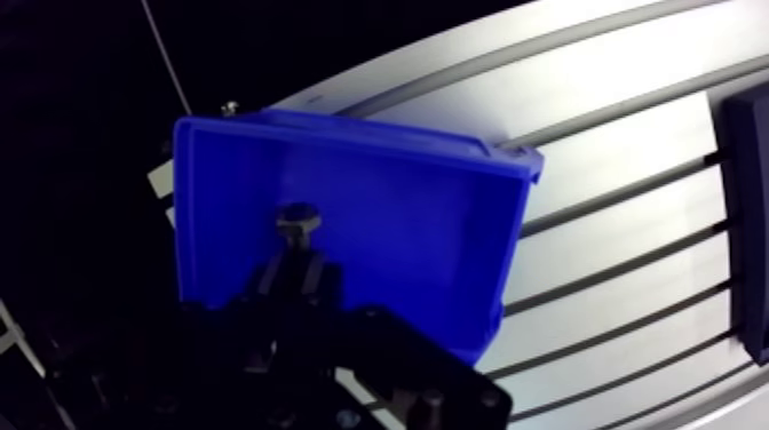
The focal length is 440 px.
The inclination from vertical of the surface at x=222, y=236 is 6 degrees.
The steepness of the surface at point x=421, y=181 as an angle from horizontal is 1 degree.
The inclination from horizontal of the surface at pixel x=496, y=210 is 65 degrees.
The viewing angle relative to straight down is 20 degrees.
